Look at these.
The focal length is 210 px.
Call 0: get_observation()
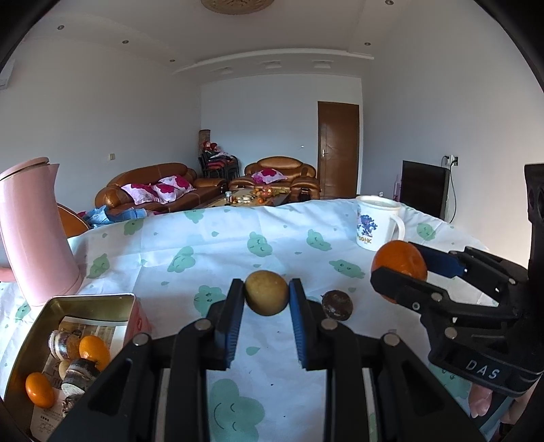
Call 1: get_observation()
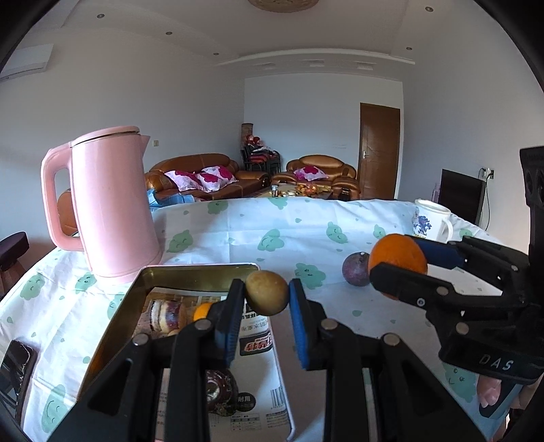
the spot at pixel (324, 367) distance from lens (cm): 6.6
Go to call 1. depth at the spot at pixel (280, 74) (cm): 366.3
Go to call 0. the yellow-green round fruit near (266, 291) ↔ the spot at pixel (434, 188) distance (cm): 166.3
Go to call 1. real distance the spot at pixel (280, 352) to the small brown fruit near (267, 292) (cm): 11.1
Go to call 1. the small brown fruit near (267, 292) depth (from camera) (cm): 10.9
